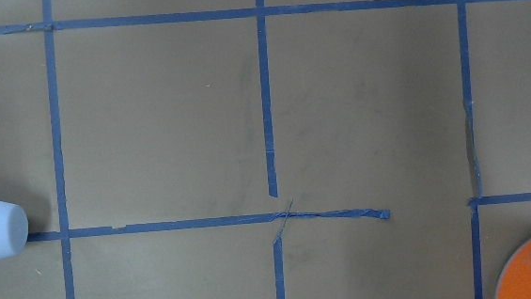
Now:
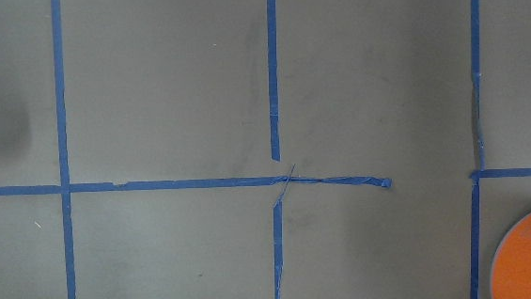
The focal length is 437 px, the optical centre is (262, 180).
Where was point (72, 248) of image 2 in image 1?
[73, 294]
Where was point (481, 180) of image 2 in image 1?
[480, 207]
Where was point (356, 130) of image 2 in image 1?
[352, 163]
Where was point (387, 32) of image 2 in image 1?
[378, 65]
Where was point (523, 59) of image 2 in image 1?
[514, 86]
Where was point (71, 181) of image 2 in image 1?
[70, 227]
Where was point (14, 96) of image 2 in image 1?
[11, 145]
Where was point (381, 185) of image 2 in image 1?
[380, 217]
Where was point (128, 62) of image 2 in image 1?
[123, 107]
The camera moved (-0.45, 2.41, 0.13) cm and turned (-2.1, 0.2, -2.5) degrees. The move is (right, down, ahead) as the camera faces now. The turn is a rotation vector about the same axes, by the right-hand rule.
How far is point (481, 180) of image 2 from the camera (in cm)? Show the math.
Same point in image 1: (480, 207)
Lens distortion: small
Without the rotation = (480, 207) rotated by (2.1, -0.2, 2.5) degrees = (477, 200)
Shift in y = 200 - 180 = 20 px
Pixels from centre = 200 - 180 = 20 px
Depth = (focal length * move down - pixels from centre * move ahead) / shift = (437 * 2.41 - 20 * 0.13) / 20 = (1053.17 - 2.6) / 20 = 1050.57 / 20 = 52.5 cm
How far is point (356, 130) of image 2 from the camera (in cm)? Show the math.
Same point in image 1: (352, 163)
Lens distortion: small
Without the rotation = (352, 163) rotated by (2.1, -0.2, 2.5) degrees = (352, 151)
Shift in y = 151 - 130 = 21 px
Pixels from centre = 151 - 180 = -29 px
Depth = (focal length * move down - pixels from centre * move ahead) / shift = (437 * 2.41 - (-29) * 0.13) / 21 = (1053.17 - (-3.77)) / 21 = 1056.94 / 21 = 50.3 cm
